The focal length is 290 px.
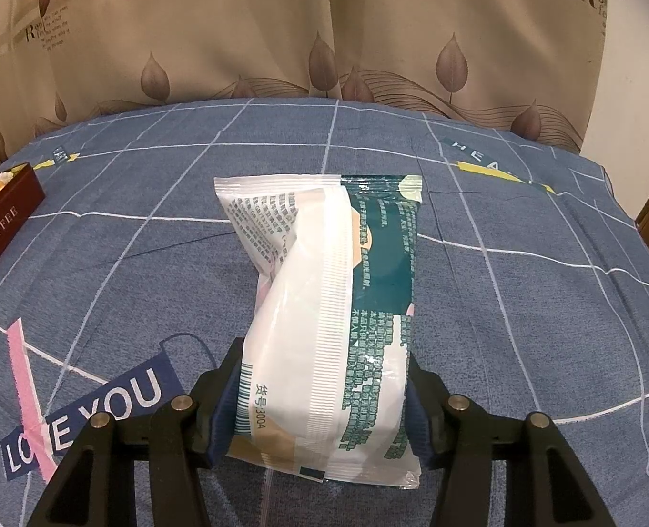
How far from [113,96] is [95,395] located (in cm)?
50.6

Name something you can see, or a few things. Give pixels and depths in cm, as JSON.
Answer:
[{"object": "white-and-teal tissue pack", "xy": [331, 300], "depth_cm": 9.3}, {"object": "blue checked cloth", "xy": [512, 310], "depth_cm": 15.0}, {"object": "beige leaf-print curtain", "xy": [321, 34], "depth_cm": 28.8}]

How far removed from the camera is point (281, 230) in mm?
109

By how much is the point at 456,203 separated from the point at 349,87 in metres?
0.26

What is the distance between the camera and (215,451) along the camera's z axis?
0.205 ft

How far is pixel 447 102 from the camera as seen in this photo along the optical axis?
36.8cm

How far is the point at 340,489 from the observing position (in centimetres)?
8.5

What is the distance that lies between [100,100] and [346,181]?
1.789 ft

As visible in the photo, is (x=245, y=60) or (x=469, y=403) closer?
(x=469, y=403)

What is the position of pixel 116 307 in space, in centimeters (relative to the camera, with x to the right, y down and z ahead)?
(-11.9, 2.4, 13.7)

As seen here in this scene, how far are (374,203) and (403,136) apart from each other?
0.23 meters

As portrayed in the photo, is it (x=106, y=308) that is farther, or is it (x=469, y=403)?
(x=106, y=308)

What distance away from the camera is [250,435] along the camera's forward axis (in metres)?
0.08

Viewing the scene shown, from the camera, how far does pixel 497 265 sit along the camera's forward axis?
0.17 m

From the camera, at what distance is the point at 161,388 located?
0.359ft

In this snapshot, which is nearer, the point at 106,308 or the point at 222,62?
the point at 106,308

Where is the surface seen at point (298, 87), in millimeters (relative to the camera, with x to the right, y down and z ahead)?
(-37, -257, 373)

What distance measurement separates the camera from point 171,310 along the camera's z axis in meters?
0.14
